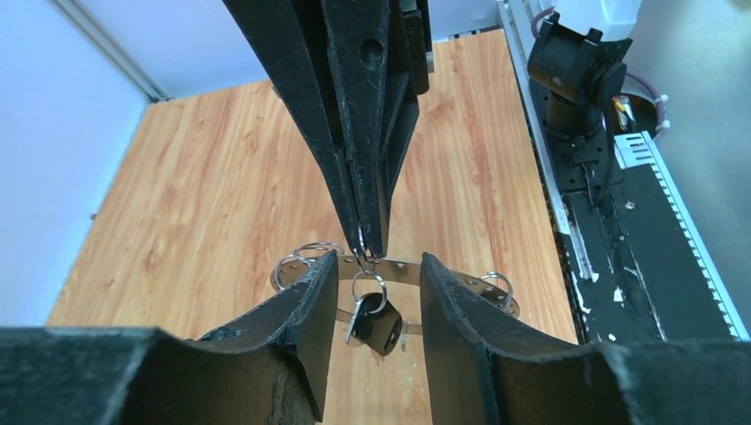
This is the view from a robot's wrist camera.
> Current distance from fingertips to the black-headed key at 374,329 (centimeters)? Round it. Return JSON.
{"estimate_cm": 3}
